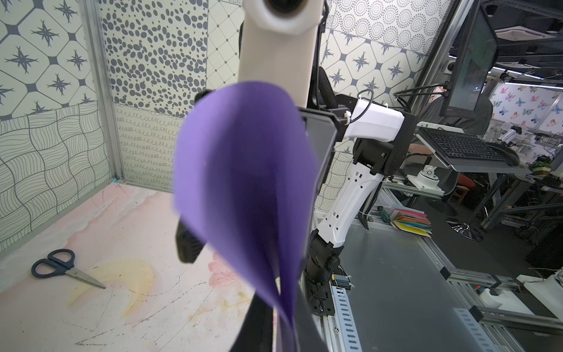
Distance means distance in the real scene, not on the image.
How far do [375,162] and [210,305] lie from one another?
47.9 centimetres

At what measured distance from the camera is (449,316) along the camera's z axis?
0.556m

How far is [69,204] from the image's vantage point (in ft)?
2.062

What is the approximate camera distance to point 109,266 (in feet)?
1.595

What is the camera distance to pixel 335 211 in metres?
0.473

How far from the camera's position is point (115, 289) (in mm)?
447

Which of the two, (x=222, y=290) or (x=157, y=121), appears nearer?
(x=222, y=290)

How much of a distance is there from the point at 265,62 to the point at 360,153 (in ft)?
1.190

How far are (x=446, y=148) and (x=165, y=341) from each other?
0.847m

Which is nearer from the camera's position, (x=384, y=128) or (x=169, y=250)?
(x=384, y=128)

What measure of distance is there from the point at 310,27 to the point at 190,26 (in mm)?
666

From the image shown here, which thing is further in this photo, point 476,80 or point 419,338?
point 476,80

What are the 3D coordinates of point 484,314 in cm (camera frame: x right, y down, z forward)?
(57.8, 37.3, 54.8)

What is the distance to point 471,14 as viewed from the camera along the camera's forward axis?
1.468 feet

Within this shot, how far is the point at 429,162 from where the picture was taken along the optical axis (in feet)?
2.422

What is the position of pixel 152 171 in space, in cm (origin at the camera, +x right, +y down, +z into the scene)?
(-51.9, 0.1, 81.5)

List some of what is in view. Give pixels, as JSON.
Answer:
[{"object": "square paper", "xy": [244, 170]}]

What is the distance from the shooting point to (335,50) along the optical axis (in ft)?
1.981
